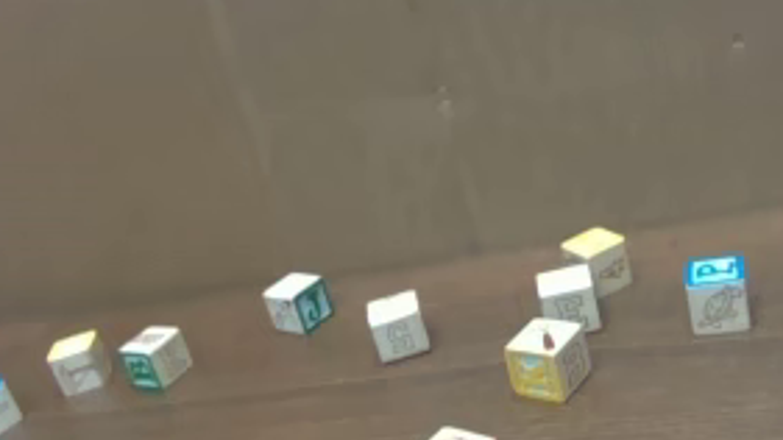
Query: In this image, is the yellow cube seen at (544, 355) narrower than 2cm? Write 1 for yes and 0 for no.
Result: 0
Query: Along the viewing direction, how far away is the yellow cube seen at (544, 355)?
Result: 44.9cm
